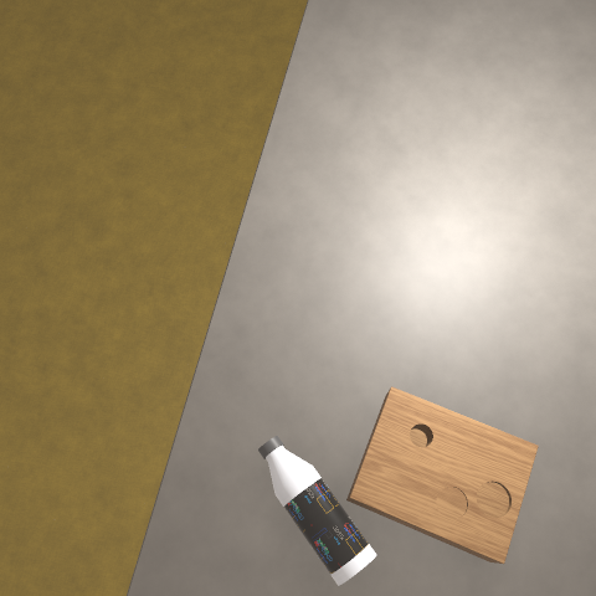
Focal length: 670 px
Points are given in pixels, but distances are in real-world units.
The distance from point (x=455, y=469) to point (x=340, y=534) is 6.0 inches.
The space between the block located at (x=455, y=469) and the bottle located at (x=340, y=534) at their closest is 0.4 inches.
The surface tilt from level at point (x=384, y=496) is 0 degrees.
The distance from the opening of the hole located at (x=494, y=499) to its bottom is 0.4 inches.
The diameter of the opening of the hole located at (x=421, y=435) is 1.1 inches.
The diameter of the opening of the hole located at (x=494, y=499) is 1.6 inches.
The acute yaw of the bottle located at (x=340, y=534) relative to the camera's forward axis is 36 degrees.
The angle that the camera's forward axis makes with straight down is 20 degrees.
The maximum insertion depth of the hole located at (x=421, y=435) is 1.6 inches.
